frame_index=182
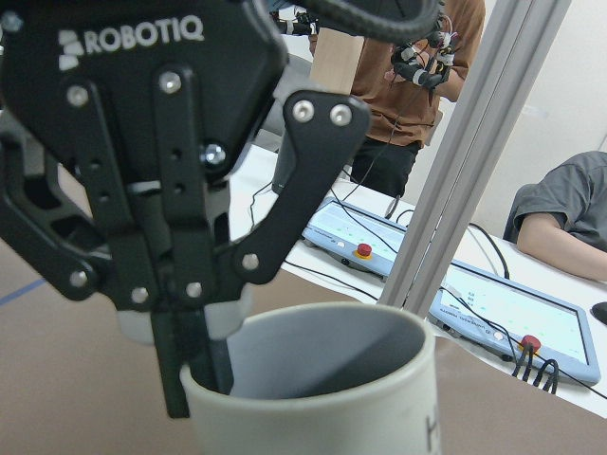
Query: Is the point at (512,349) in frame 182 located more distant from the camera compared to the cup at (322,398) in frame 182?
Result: Yes.
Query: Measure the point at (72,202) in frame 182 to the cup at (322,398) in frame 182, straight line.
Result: ~110 mm
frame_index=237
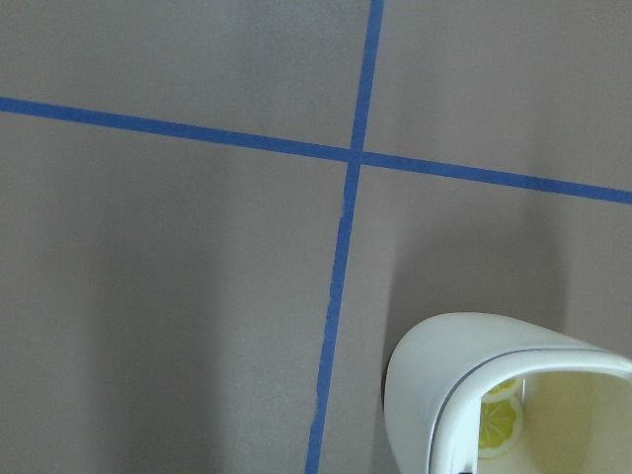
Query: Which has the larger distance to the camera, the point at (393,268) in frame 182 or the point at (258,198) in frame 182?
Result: That would be the point at (258,198) in frame 182.
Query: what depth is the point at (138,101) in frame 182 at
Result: Roughly 125 mm.
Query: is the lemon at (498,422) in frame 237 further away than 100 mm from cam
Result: Yes.
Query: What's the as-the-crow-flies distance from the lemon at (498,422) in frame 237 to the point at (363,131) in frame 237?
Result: I'd say 244 mm.
